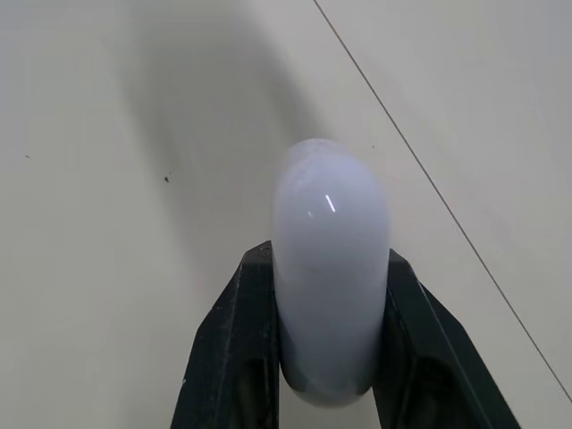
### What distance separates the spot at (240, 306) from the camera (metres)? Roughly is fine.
Around 0.06 metres.

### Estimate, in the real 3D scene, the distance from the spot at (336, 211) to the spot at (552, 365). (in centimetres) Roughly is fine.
Close to 17 centimetres.

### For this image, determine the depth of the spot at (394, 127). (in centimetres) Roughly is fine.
I'd say 20 centimetres.

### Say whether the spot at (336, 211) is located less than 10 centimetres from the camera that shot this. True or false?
true

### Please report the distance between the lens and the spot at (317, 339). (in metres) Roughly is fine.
Close to 0.06 metres.

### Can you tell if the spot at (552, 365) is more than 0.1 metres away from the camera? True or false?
true

